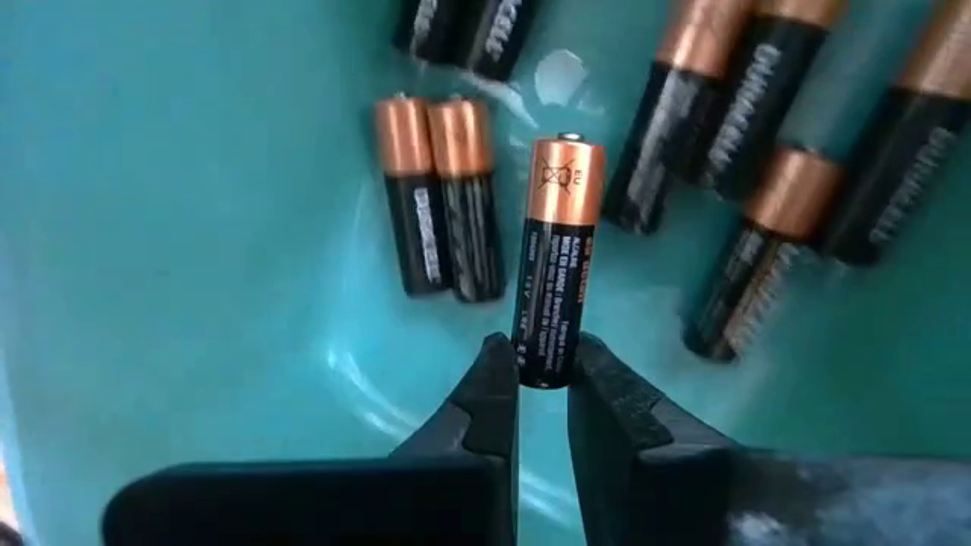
Q: Which piece, right or left, would the dark battery at [460, 116] land in if the picture were sliced top to bottom at a point between the dark battery at [460, 116] and the black Duracell battery at [786, 31]?
A: left
Q: To swap the dark battery at [460, 116] and the black Duracell battery at [786, 31], which way should someone at the camera slide the black Duracell battery at [786, 31], left or right?
A: left
